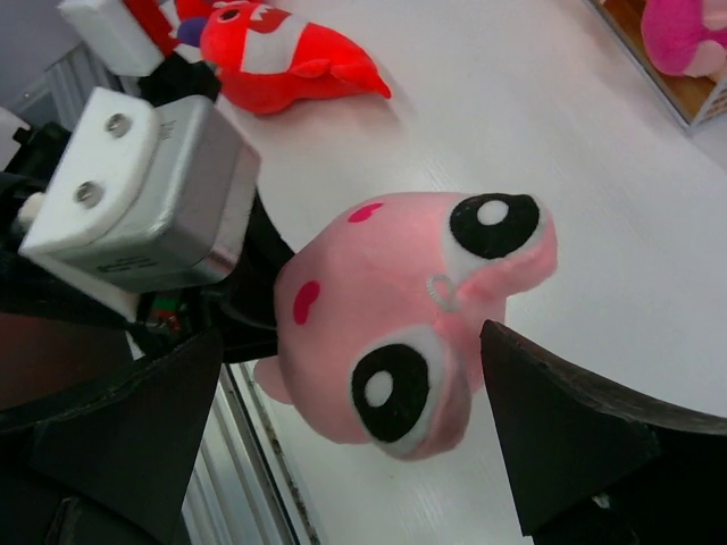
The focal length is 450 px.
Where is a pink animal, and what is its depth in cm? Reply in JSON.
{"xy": [384, 301], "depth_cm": 14.5}
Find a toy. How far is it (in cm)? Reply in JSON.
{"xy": [274, 57], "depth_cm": 43.9}
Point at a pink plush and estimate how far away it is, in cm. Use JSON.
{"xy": [685, 31], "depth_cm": 31.1}
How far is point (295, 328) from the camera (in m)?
0.16
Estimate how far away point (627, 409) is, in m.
0.07
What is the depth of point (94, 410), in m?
0.08
